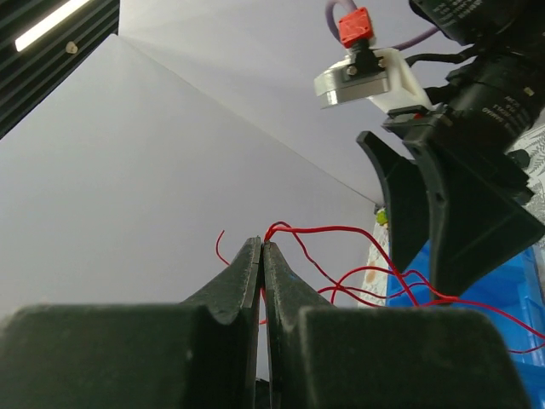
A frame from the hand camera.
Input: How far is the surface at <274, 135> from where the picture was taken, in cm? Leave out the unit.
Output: 105.5
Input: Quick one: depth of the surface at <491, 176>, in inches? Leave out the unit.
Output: 7.5
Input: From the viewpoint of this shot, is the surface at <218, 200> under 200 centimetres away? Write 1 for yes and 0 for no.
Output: 1
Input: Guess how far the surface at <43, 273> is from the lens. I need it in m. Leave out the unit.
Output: 0.674
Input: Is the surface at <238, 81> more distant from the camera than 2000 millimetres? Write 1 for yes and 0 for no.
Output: 0
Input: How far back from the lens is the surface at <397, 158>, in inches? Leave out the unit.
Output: 10.6
